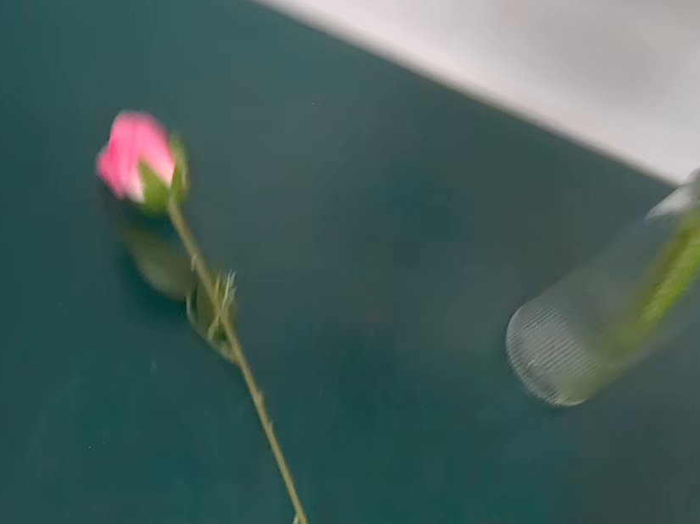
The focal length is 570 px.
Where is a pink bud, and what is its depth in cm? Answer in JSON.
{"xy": [137, 144], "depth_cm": 38.5}
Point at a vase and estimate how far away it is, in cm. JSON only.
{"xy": [575, 337], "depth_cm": 40.6}
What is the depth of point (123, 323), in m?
0.37
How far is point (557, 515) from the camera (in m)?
0.41
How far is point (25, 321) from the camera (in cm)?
35.3
